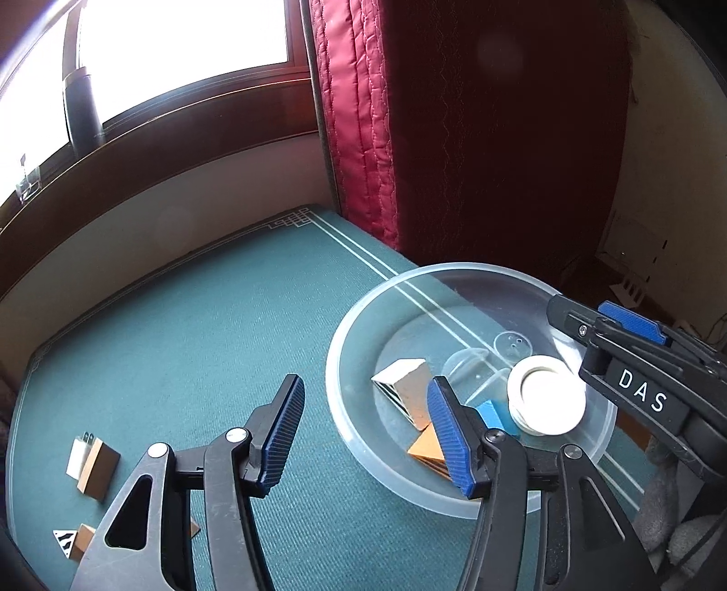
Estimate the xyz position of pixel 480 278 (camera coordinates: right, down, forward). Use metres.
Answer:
(0.116, -0.029, 0.261)

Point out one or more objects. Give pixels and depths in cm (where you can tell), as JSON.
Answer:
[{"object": "mat", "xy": [181, 341], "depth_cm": 26.8}, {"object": "orange wedge", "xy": [427, 447], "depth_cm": 15.3}, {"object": "white-and-brown block", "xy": [92, 461]}, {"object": "clear plastic bowl", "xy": [345, 409]}, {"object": "small patterned wedge", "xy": [73, 541]}, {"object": "red quilted mattress", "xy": [454, 127], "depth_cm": 27.2}]

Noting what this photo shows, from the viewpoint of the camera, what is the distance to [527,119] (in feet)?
1.009

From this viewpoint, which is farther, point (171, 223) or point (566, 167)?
point (566, 167)

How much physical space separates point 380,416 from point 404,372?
3.7cm

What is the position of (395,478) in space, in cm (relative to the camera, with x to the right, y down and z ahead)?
(1.6, 8.8, 12.6)

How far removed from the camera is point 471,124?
0.909 feet

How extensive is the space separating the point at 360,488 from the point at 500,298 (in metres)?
0.214

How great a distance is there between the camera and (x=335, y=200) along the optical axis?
45.5 centimetres

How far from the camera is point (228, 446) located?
6.7cm

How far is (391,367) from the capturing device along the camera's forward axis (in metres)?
0.216

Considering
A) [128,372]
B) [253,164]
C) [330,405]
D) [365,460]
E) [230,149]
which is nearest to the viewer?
[365,460]

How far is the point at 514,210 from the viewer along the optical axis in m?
0.411

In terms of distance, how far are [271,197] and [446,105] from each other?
35.4cm

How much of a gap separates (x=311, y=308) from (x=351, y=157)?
22.3 cm

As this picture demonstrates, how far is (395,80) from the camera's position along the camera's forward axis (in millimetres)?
220

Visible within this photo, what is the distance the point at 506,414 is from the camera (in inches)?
6.45

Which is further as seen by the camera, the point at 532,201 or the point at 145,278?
the point at 532,201
